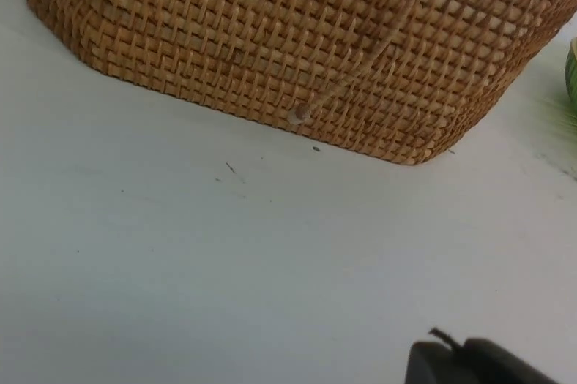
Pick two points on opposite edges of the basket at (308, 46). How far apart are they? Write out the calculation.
Real size ≈ 22.2 cm
Edges: (77, 57), (533, 57)
Apparent size = 533 − 77 = 456 px
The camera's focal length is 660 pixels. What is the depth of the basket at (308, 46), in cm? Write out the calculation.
Distance = focal length × real size / apparent size = 660 × 22.2 / 456 = 32.1 cm
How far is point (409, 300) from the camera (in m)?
0.313
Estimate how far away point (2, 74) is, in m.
0.303
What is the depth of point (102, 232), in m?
0.262
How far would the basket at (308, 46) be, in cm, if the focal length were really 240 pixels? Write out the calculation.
Distance = focal length × real size / apparent size = 240 × 22.2 / 456 = 11.7 cm
